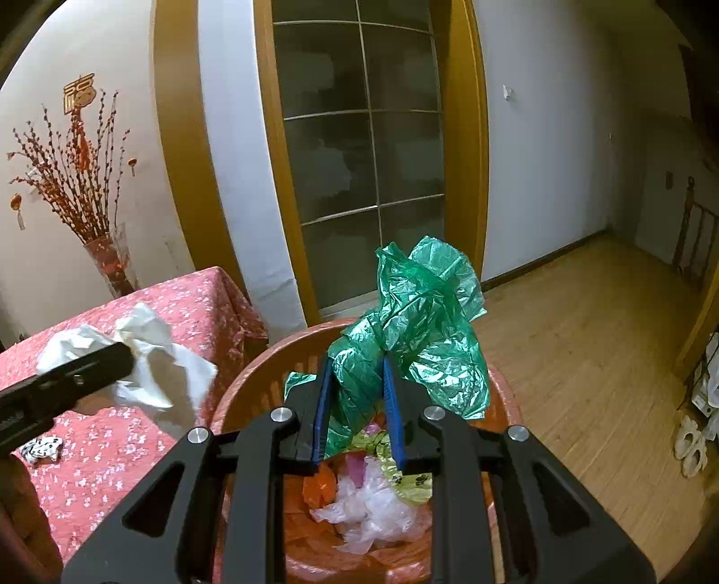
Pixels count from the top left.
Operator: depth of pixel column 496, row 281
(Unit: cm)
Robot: 156.9 cm
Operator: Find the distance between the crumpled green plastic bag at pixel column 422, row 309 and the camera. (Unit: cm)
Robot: 13.3 cm
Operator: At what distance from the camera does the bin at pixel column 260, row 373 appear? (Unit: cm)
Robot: 25.6 cm
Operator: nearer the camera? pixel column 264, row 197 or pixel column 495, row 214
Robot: Pixel column 264, row 197
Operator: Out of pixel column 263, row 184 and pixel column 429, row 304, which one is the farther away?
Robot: Pixel column 263, row 184
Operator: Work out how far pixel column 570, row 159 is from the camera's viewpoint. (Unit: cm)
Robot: 137.3 cm
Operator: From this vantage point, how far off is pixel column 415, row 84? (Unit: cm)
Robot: 103.7 cm
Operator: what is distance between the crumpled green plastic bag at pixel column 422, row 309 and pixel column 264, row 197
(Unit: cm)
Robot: 83.0 cm
